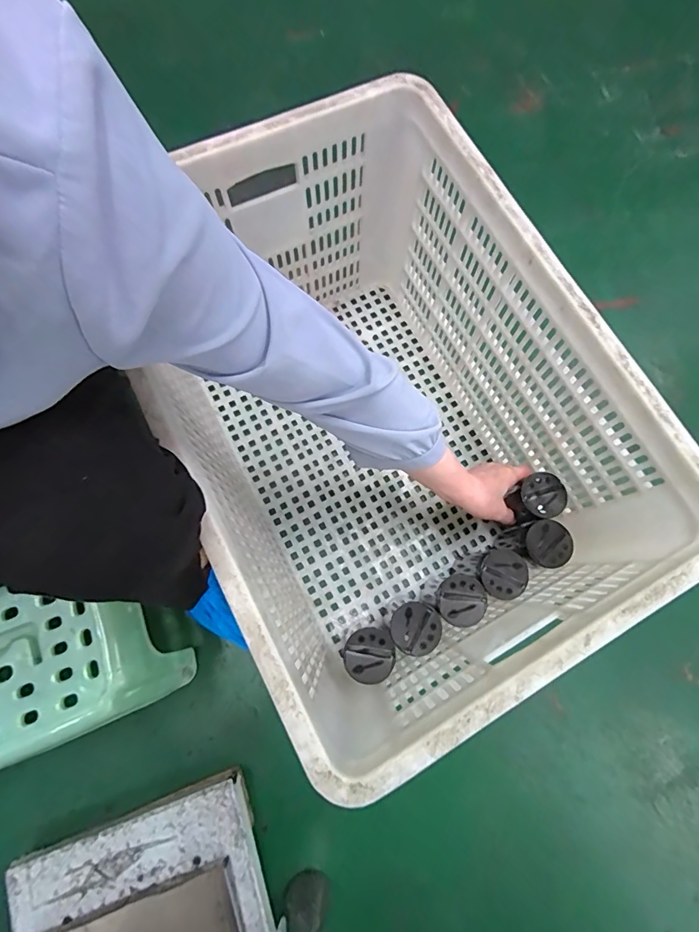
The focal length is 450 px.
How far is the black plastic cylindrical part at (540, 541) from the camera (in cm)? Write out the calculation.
Endpoints: (501, 529), (565, 564)
True span ≈ 10.6 cm
Apparent span = √((565 − 501)² + (564 − 529)²) = 73 px
Distance from the camera = focal length × true span ÷ apparent span = 450 × 10.6 ÷ 73 = 65.3 cm
